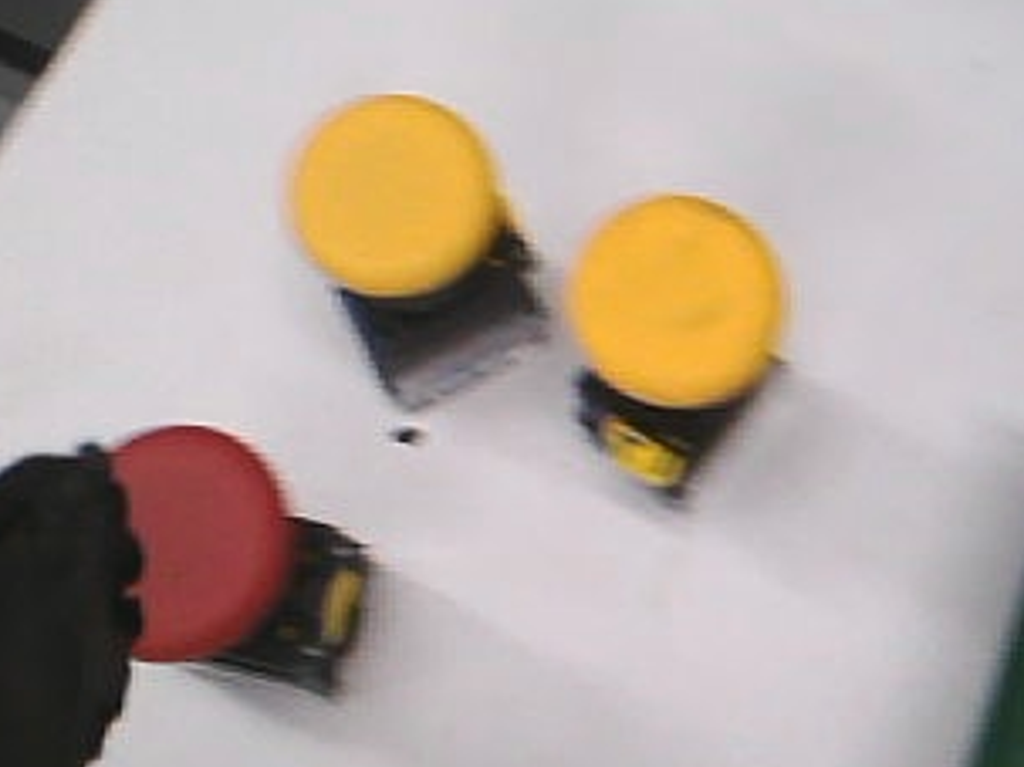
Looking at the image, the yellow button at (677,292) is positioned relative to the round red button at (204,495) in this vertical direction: up.
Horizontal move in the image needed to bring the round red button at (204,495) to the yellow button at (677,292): right.
